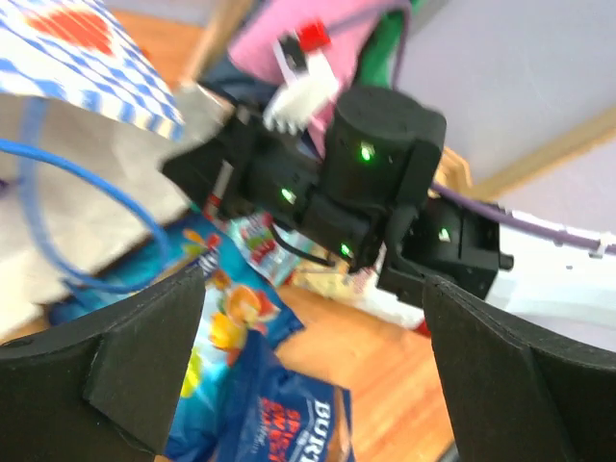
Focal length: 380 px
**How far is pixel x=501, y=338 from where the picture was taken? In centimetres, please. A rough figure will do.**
Approx. 9 cm

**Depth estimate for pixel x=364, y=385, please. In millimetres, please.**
Approx. 472 mm

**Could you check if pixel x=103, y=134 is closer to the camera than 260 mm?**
No

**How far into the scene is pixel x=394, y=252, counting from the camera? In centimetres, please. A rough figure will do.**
Approx. 24 cm

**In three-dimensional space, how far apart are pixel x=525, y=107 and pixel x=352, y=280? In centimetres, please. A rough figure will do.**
Approx. 52 cm

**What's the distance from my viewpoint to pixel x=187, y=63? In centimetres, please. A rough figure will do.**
Approx. 52 cm

